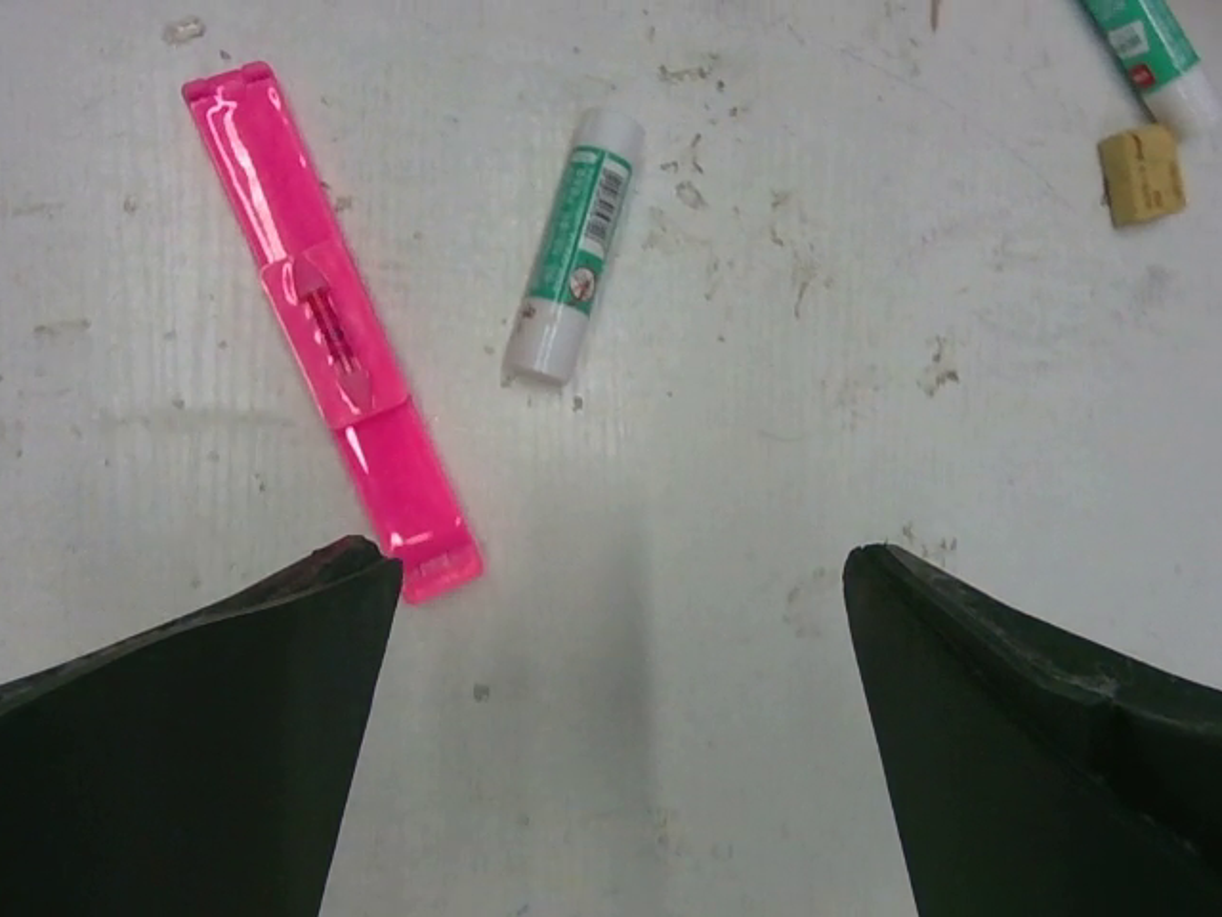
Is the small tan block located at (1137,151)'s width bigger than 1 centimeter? Yes.
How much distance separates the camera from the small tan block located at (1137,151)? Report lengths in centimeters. Approx. 29 centimeters.
